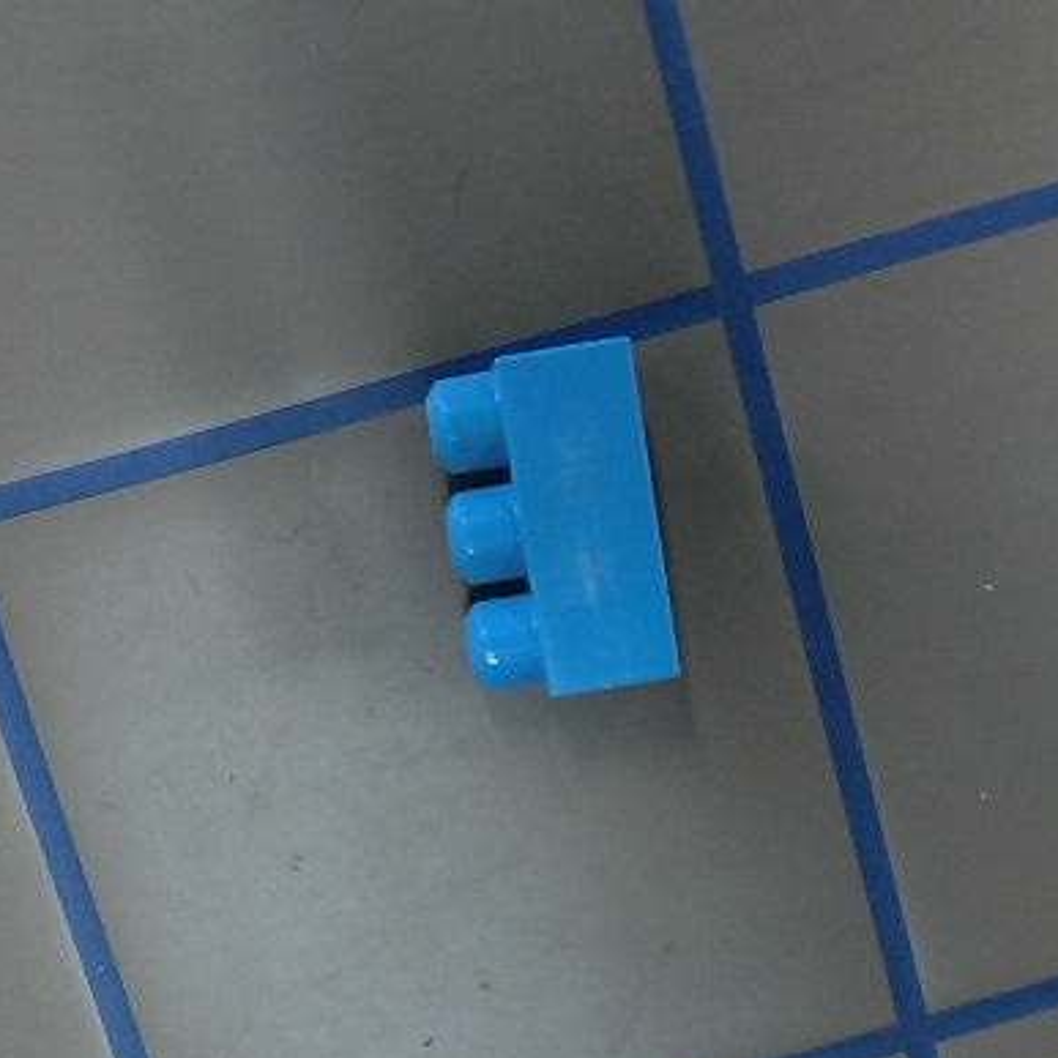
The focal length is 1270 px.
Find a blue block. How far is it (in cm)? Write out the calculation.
Location: (572, 531)
Edges: (524, 352), (580, 692)
Span in the image = sqrt((580 - 524)**2 + (692 - 352)**2) = 345 px
Actual span ~ 9.5 cm
Depth = focal length * actual span / span in the image = 1270 * 9.5 / 345 = 35.0 cm
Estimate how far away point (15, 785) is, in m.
0.383
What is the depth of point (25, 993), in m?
0.391
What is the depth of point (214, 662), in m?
0.381
